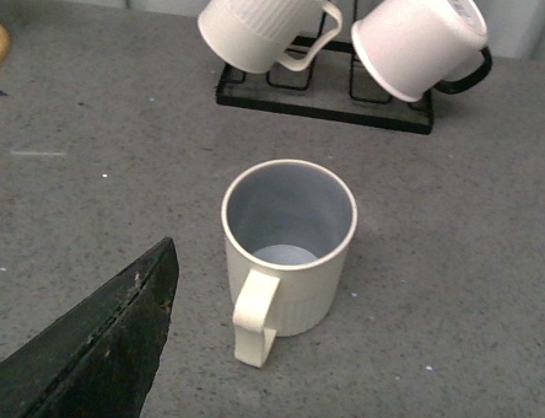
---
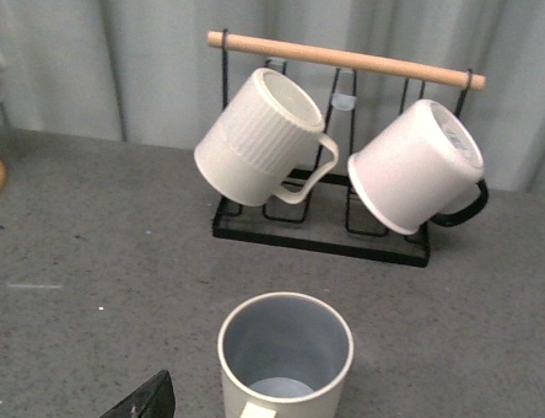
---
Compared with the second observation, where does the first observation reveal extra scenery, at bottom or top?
bottom

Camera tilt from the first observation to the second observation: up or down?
up

